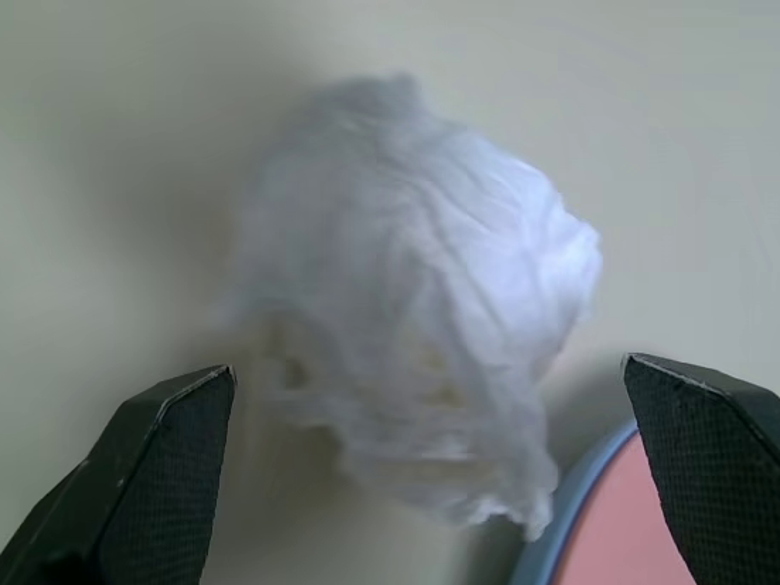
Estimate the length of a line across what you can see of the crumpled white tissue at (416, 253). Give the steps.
True span ~ 6.6 cm
Edges: (370, 486), (443, 119)
Span in the image = sqrt((443 - 370)**2 + (486 - 119)**2) = 374 px
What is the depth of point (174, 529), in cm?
7.2
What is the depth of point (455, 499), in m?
0.098
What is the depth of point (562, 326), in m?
0.102
